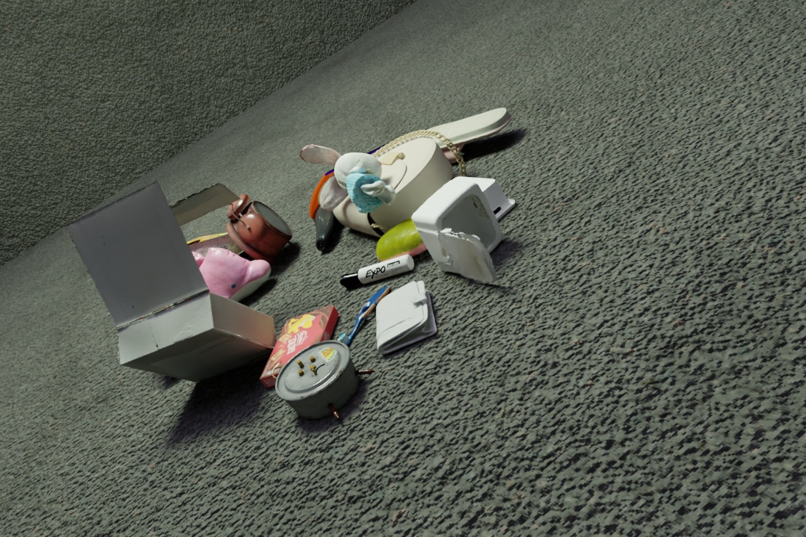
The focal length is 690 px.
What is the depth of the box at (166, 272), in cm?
95.2
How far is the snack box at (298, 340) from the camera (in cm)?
98.9
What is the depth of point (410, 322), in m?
0.90
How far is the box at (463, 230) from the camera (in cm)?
91.7
